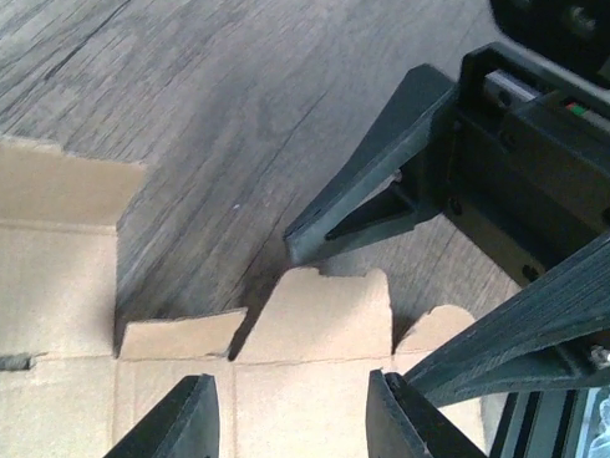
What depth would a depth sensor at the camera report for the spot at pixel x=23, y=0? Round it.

Approximately 21 centimeters.

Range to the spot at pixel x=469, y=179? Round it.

Approximately 19 centimeters.

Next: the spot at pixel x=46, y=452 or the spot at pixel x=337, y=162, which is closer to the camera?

The spot at pixel x=46, y=452.

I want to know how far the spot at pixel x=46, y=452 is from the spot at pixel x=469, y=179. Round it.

Approximately 19 centimeters.

